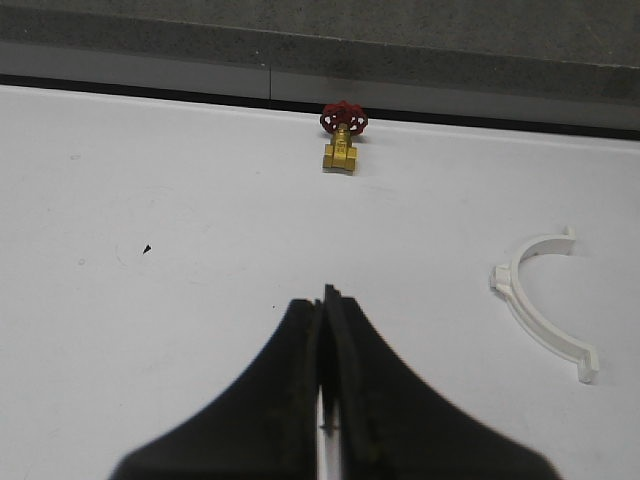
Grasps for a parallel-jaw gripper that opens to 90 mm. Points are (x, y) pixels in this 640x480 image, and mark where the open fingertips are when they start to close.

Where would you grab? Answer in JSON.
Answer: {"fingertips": [[317, 153], [360, 155]]}

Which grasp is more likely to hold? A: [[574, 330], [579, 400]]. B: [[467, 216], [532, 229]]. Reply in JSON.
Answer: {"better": "A", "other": "misses"}

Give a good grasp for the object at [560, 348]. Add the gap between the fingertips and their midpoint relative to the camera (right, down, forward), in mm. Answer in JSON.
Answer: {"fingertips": [[476, 276], [526, 287]], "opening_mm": 42, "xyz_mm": [155, 55, 423]}

